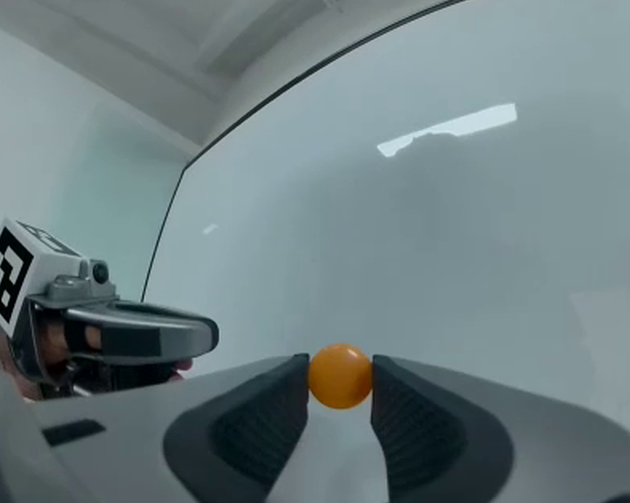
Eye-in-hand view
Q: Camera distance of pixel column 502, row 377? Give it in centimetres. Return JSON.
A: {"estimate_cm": 10.5}
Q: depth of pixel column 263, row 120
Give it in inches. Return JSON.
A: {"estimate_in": 17.2}
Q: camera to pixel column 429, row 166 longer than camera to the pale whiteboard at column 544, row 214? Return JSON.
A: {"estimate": true}
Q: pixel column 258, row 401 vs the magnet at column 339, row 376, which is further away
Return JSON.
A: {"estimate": "magnet at column 339, row 376"}
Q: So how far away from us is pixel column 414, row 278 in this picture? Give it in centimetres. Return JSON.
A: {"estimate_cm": 16.0}
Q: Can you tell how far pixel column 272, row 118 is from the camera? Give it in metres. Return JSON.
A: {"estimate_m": 0.410}
